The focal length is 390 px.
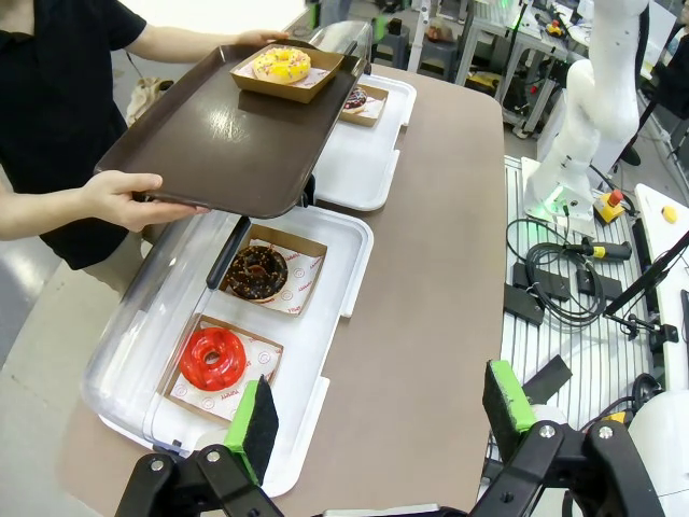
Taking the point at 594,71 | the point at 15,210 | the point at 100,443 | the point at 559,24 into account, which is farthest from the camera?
the point at 559,24

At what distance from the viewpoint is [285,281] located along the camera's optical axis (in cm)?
58.8

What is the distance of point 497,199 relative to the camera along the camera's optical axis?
2.496 feet

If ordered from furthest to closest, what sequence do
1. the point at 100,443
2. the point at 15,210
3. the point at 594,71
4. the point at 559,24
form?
the point at 559,24 → the point at 594,71 → the point at 100,443 → the point at 15,210

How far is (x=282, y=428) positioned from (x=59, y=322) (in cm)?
148.2

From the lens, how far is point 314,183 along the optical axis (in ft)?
2.18

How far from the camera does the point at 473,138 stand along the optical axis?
34.09 inches

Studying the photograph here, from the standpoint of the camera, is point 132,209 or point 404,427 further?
point 404,427

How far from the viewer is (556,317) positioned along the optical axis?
0.78m

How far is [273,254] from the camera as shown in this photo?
60.1 centimetres

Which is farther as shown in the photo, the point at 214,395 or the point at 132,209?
the point at 214,395

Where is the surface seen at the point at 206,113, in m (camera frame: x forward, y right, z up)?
(0.556, -0.215, 0.235)

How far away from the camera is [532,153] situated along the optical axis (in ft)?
7.86

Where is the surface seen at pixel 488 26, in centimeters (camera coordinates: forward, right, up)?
(185.3, 83.5, 136.7)

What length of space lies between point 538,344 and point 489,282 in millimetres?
238

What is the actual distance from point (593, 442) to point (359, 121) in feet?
2.70

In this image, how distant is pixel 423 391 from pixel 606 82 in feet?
2.31

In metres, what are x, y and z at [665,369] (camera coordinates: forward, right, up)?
(0.672, 0.765, -0.252)

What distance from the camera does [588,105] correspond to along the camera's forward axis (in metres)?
0.70

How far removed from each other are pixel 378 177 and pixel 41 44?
0.65m

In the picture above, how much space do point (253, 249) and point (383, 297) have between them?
0.719 feet

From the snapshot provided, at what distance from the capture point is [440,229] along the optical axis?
2.300 feet

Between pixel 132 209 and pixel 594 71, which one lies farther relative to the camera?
pixel 594 71
